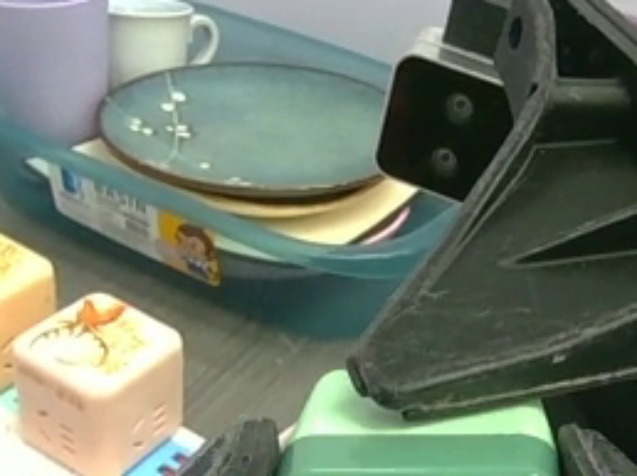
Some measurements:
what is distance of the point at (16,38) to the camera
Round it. 0.63 m
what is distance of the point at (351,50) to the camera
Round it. 0.82 m
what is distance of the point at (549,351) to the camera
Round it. 0.14 m
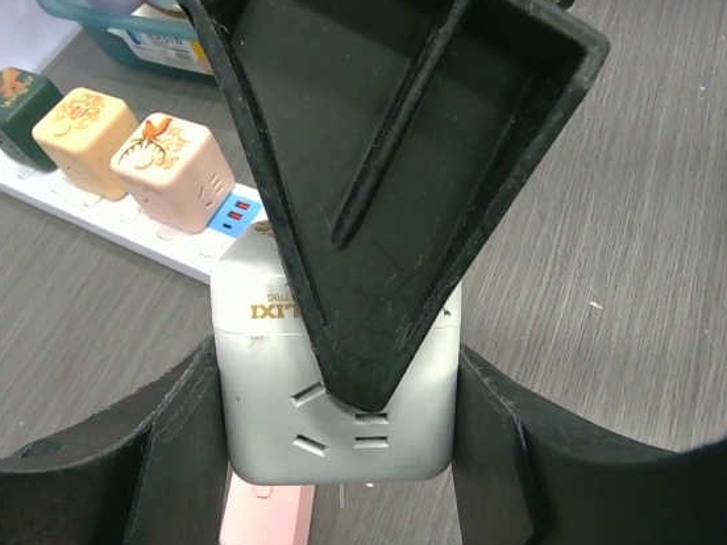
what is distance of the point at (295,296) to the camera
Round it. 0.10 m
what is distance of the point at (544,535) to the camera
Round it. 0.07 m
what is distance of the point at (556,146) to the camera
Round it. 0.41 m
